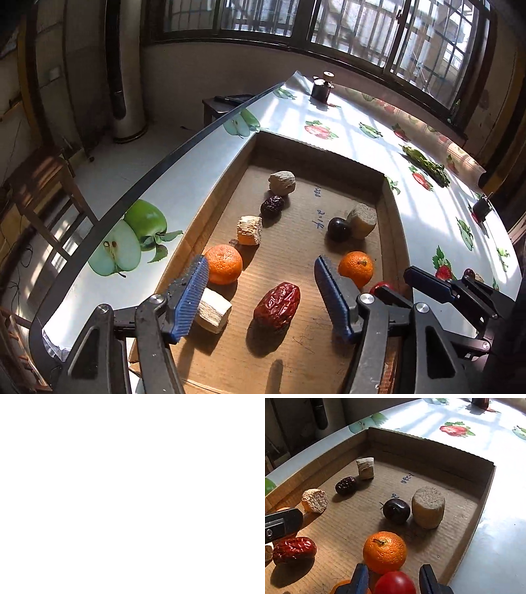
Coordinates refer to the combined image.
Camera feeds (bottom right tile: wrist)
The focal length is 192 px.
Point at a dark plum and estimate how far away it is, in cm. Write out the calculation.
Location: (396, 509)
Opposite edges: (385, 502), (408, 518)
Apparent size = √((408 - 385)² + (518 - 502)²) = 28 px
True size ≈ 2.7 cm
Depth = focal length × true size / apparent size = 192 × 2.7 / 28 = 18.5 cm
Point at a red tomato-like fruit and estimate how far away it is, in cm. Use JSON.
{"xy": [395, 593], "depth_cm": 11.8}
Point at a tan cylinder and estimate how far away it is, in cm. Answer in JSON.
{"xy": [428, 507], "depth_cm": 16.7}
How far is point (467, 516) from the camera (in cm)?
19.6
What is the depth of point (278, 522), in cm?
11.0
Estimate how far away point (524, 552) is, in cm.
16.2
